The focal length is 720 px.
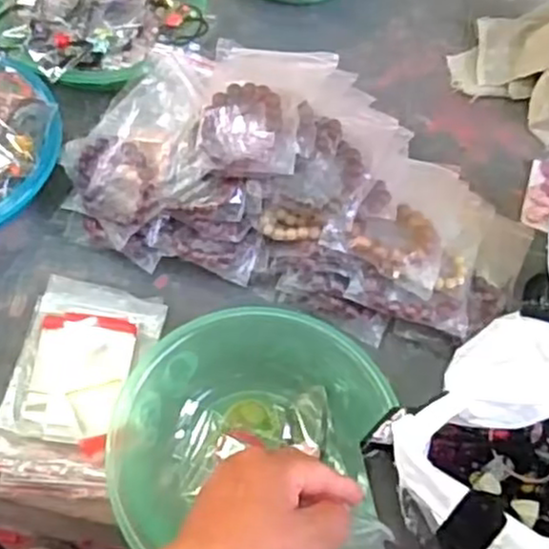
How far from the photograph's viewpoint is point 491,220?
741 mm

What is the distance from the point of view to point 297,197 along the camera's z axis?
2.140ft

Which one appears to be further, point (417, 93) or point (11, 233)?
point (417, 93)

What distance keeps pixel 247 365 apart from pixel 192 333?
0.059 meters

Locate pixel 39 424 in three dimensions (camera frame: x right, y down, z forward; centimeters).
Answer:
(-20.3, 12.9, 62.2)

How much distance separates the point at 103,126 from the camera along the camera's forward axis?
68.2 cm

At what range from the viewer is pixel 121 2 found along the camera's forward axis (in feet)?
2.549

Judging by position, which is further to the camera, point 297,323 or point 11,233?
point 11,233

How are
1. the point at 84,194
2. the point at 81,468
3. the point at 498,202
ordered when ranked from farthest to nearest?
the point at 498,202, the point at 84,194, the point at 81,468

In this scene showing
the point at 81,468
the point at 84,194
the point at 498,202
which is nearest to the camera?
the point at 81,468

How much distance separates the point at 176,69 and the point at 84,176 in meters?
0.137

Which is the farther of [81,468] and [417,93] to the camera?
[417,93]

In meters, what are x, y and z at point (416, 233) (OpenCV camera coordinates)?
(0.131, -0.038, 0.668)

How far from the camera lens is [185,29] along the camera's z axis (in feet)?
2.541

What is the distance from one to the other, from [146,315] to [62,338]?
0.279ft

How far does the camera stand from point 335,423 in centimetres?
65.0

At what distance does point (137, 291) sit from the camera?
0.712 metres

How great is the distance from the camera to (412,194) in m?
0.723

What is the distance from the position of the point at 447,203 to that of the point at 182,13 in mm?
366

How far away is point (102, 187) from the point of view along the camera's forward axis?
69.0cm

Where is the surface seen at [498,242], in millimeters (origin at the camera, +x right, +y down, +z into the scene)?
(227, -33, 736)

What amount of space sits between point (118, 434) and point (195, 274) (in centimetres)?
19.5

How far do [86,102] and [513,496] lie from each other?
589 millimetres
